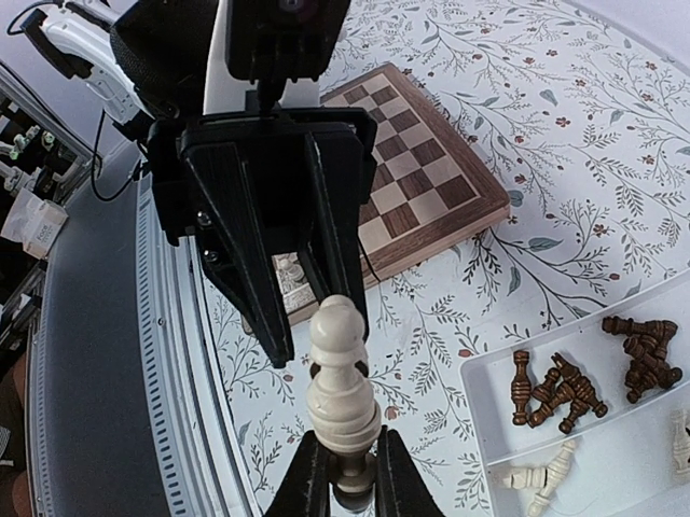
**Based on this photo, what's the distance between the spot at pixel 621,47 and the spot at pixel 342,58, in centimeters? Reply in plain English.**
Roughly 44.3 centimetres in a straight line.

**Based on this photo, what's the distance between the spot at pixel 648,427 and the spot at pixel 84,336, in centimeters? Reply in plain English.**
Roughly 75.1 centimetres in a straight line.

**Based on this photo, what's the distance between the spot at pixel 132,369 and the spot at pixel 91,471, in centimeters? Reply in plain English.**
Roughly 18.3 centimetres in a straight line.

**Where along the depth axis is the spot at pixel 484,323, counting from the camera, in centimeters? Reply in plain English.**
Maybe 29.4 centimetres.

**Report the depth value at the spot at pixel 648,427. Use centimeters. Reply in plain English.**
I'd estimate 19.7 centimetres.

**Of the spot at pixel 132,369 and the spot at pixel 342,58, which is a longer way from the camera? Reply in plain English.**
The spot at pixel 342,58 is more distant.

